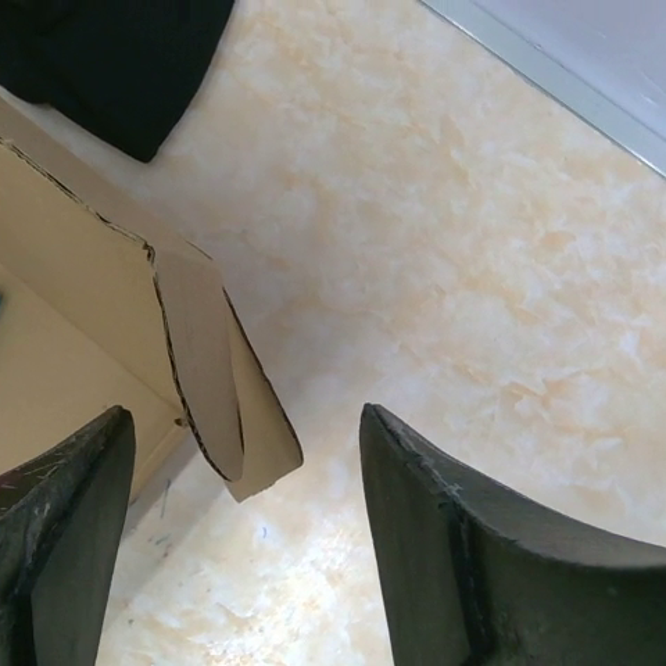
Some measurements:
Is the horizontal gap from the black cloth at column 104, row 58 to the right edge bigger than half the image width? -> Yes
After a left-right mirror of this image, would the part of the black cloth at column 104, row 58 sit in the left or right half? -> Right
